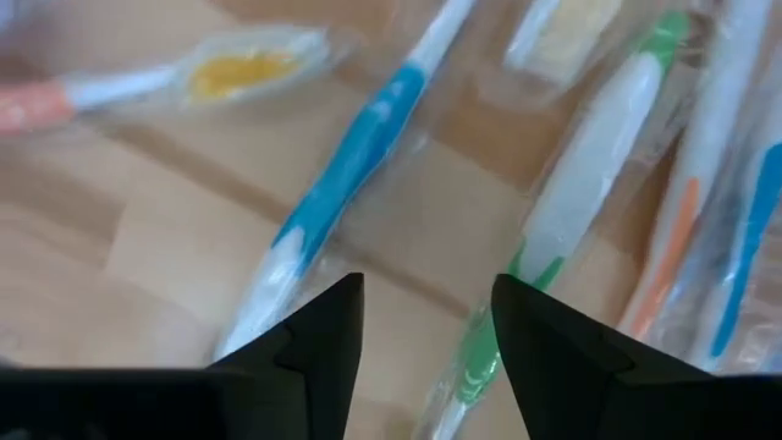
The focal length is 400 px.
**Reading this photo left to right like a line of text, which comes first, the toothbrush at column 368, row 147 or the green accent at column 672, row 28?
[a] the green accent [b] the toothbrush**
[b] the toothbrush

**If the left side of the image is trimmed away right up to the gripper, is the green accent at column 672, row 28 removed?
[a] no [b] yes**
[a] no

